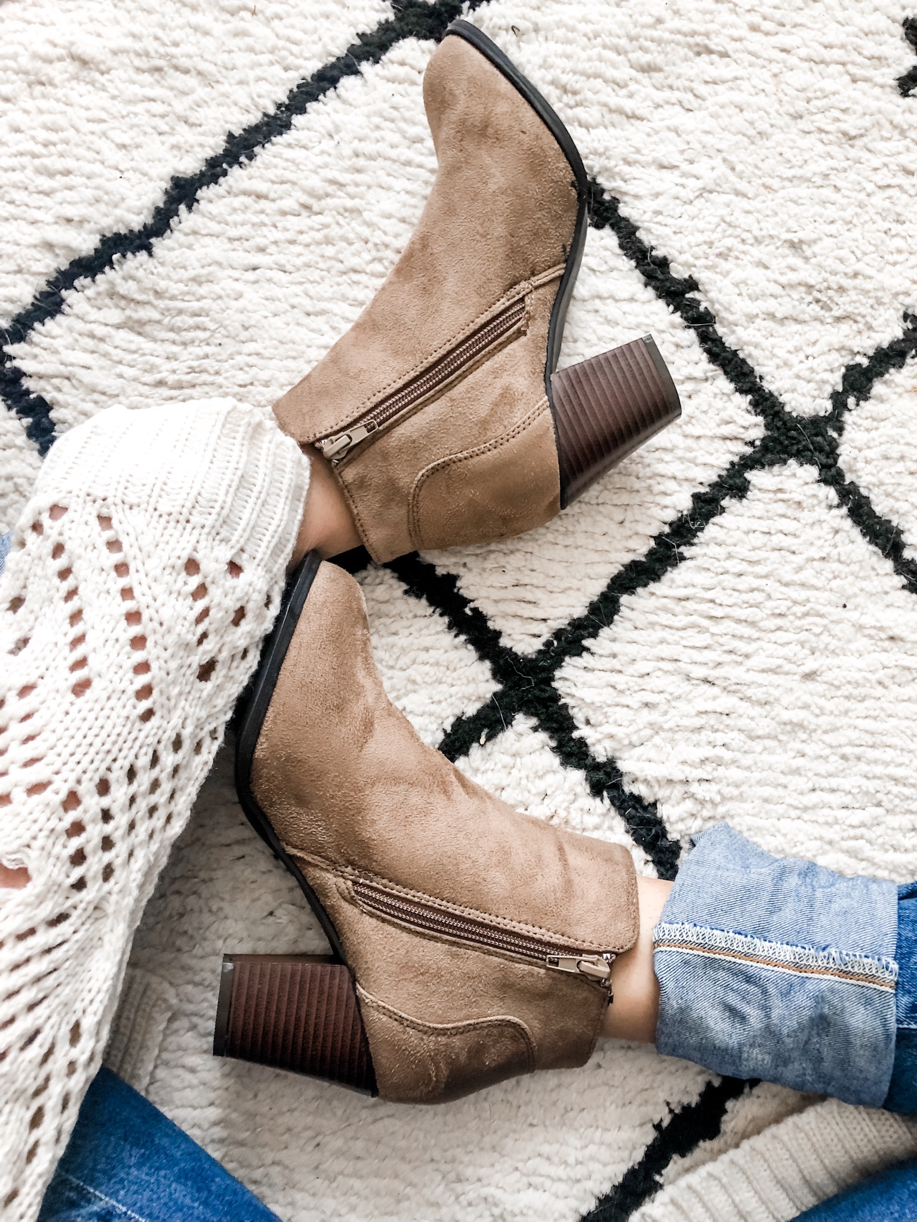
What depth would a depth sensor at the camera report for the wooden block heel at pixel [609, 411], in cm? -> about 50.4cm
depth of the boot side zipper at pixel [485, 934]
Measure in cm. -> about 47.1cm
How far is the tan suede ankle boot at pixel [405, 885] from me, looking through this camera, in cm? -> about 47.2cm
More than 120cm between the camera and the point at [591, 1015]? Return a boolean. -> false
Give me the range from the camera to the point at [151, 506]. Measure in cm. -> about 45.0cm
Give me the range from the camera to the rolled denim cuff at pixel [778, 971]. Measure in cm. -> about 46.1cm
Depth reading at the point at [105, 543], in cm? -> about 44.7cm
